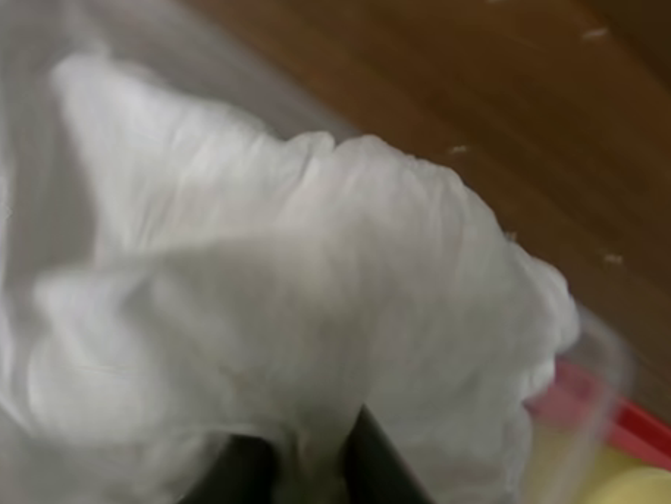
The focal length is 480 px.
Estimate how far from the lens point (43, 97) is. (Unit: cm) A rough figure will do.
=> Approximately 20 cm.
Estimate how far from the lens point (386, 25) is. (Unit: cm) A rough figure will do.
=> Approximately 25 cm.
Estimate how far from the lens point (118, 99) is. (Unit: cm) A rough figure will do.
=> Approximately 21 cm.
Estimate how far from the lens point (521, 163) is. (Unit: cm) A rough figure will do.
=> Approximately 28 cm.
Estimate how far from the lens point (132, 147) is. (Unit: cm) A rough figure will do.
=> Approximately 21 cm.
